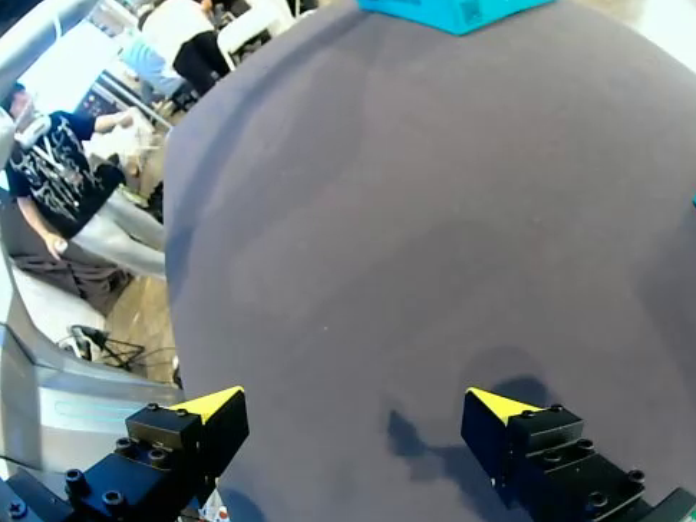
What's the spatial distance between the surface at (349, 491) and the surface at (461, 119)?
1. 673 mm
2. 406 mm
2. 406 mm
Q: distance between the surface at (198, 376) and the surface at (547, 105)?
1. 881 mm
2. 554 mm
2. 554 mm
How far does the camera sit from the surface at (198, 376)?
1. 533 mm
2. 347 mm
2. 347 mm
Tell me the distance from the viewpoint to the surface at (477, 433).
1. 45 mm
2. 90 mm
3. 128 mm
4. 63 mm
2. 90 mm
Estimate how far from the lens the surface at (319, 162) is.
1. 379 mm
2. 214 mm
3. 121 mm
1. 379 mm
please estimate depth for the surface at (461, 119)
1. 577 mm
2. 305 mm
2. 305 mm
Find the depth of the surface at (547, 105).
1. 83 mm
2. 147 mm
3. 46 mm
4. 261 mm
4. 261 mm
